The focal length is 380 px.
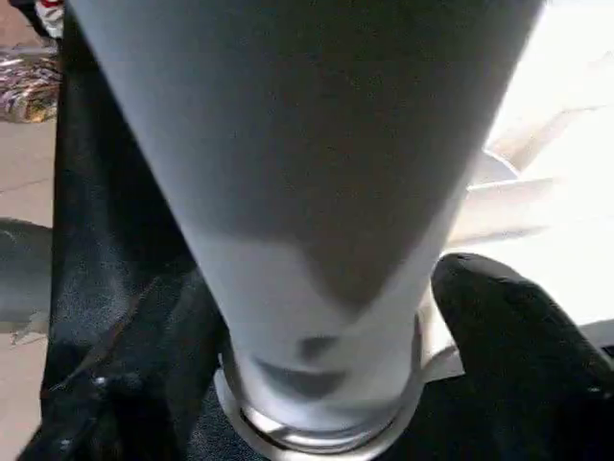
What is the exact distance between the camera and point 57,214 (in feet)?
0.550

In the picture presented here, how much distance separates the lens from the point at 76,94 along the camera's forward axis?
0.657ft

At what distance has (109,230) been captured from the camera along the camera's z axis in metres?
0.165

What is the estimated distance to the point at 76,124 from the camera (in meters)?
0.192

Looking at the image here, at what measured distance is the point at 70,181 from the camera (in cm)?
17.6

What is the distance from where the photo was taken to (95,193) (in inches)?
6.84

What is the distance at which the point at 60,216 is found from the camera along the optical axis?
0.548 ft

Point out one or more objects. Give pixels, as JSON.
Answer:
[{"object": "leg", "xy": [317, 192]}]

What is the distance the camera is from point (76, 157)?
183 millimetres
